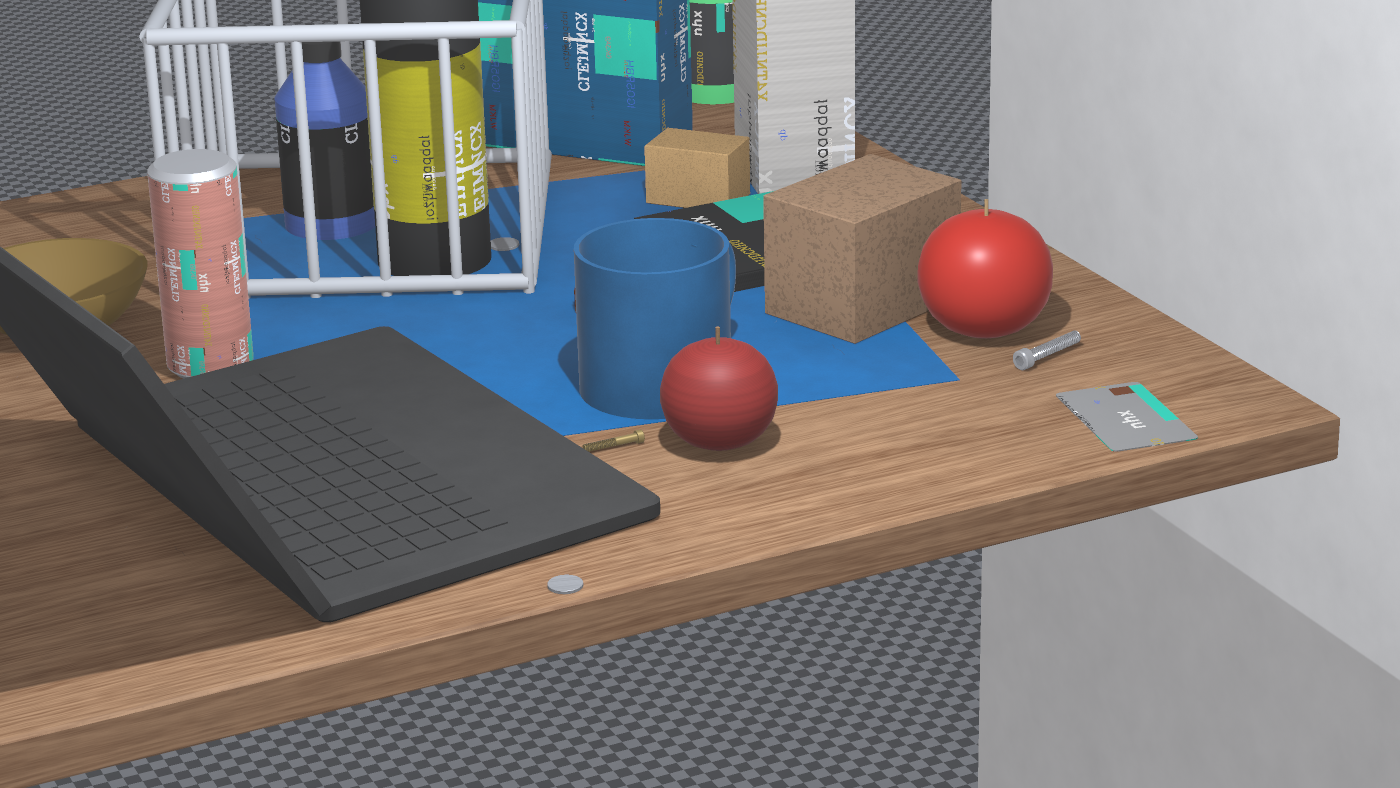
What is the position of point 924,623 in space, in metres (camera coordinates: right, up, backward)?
(0.247, -0.253, -3.360)

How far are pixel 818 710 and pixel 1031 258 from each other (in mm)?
1397

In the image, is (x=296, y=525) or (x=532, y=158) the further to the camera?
(x=532, y=158)

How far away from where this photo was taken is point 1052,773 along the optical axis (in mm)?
2655

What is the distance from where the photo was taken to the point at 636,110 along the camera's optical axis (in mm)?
2182

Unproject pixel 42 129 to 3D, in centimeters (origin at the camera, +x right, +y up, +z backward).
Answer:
(-107.3, 43.1, -497.4)

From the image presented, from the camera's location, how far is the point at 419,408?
70.31 inches

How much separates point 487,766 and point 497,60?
108.6 cm

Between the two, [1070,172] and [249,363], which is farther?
[1070,172]

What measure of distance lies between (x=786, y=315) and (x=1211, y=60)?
1.559ft

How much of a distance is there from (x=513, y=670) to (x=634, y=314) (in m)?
1.562

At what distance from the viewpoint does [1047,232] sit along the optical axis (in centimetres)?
248.0

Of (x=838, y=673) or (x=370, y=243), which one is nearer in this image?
(x=370, y=243)

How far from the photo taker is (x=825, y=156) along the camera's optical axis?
2.134 m

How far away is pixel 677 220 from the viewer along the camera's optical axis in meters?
1.835

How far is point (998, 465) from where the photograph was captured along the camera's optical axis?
172.7cm

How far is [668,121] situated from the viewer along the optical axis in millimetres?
2193

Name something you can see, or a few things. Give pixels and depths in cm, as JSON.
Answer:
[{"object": "bottle", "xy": [329, 147], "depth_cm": 205.0}, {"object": "bolt", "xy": [616, 441], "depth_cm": 175.6}]
